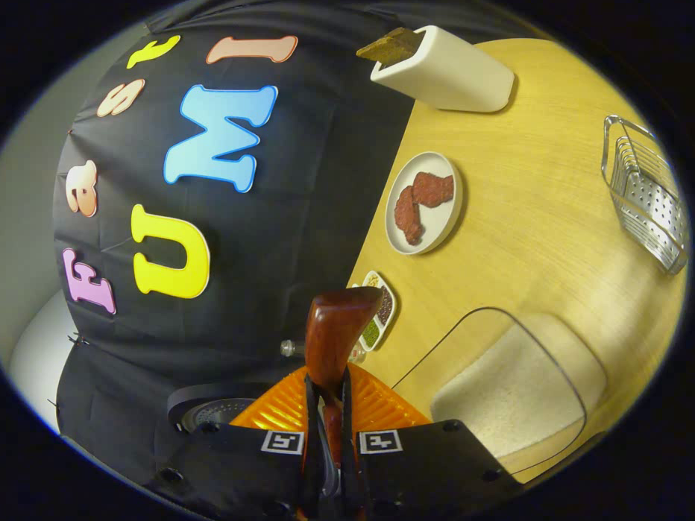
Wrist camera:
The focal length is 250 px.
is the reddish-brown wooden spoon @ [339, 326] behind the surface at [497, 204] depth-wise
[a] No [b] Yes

[a] No

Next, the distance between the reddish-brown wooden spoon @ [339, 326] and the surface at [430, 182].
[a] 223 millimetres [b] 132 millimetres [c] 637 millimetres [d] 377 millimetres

[d] 377 millimetres

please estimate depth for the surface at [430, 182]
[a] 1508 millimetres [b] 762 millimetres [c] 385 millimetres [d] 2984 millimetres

[c] 385 millimetres

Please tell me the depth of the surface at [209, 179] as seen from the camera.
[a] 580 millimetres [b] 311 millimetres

[a] 580 millimetres

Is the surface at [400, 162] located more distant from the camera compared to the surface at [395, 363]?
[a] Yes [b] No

[a] Yes

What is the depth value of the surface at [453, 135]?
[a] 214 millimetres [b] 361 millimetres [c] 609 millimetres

[b] 361 millimetres

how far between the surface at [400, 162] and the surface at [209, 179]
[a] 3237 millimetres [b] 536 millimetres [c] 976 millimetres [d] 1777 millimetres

[b] 536 millimetres

